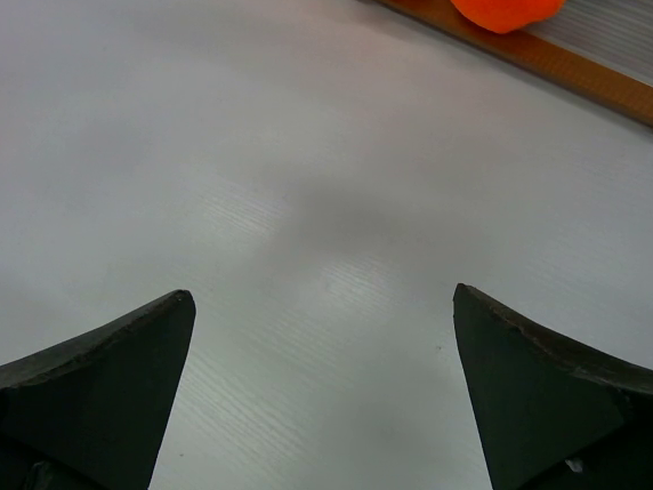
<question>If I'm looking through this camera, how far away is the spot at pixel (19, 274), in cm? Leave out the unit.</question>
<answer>41.1</answer>
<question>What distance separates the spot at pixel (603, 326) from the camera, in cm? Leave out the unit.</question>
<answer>28.8</answer>
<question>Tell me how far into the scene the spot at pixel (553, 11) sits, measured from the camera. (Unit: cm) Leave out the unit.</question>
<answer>28.5</answer>
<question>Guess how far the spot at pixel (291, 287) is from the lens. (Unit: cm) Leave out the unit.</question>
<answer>34.6</answer>
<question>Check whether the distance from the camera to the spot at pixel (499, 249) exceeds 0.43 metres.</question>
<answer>No</answer>
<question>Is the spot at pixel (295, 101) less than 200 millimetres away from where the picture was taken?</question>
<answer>No</answer>
